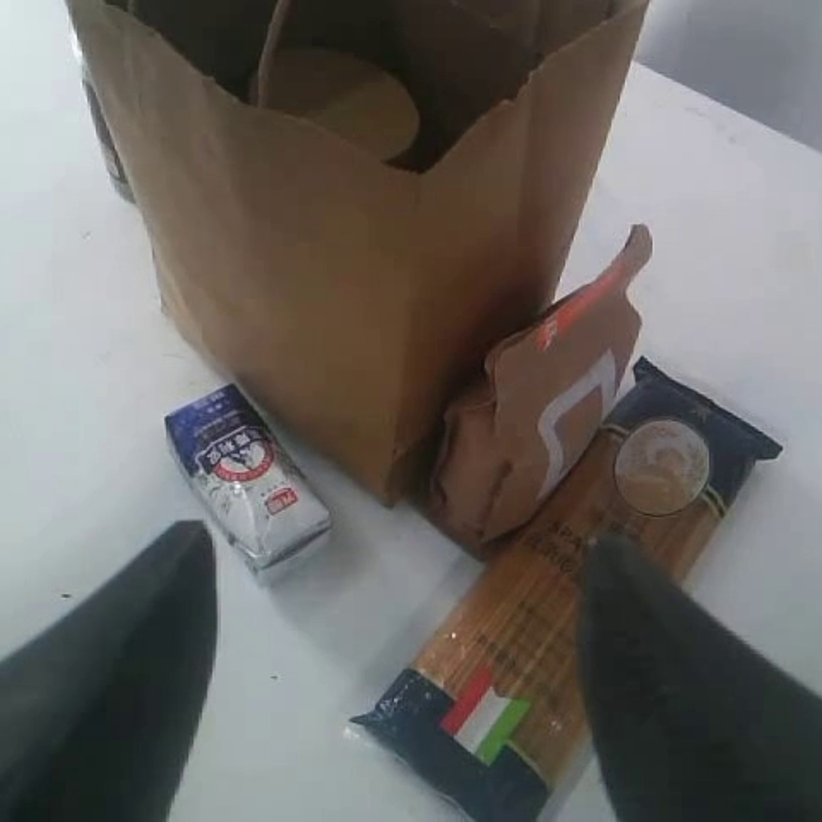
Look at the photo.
Only counting the approach direction, the round tan lid located at (x=358, y=95) is forward of the fingertip plane by 37.8 cm.
To face the round tan lid located at (x=358, y=95) head-on, the hand should translate 2.0 cm to the left and 5.3 cm up.
